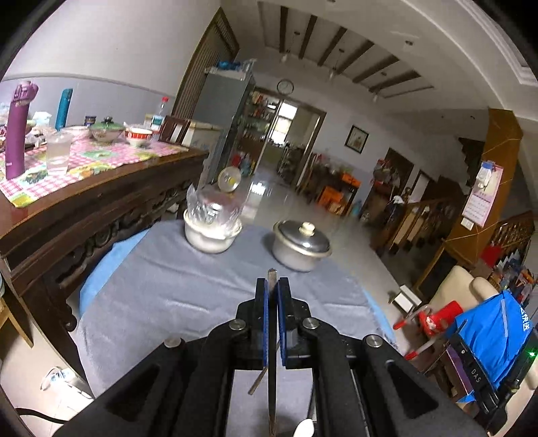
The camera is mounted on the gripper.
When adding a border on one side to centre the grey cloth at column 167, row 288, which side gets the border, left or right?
Left.
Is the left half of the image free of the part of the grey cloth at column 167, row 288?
No.
